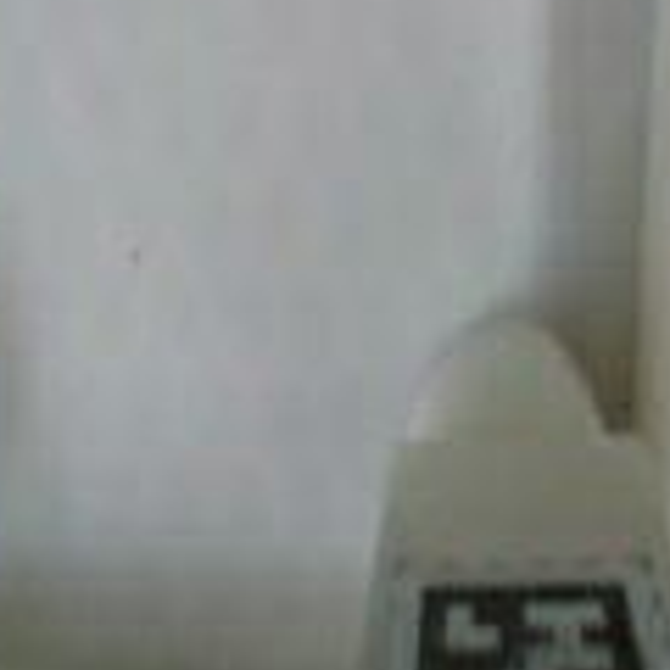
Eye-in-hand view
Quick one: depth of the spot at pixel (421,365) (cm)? 13.3
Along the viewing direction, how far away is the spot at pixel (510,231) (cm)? 12.8
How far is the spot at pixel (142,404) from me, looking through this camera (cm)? 13.9
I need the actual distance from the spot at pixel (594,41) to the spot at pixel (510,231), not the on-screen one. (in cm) 1.9
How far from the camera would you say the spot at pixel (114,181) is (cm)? 13.4
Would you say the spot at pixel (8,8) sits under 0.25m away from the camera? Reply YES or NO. YES.
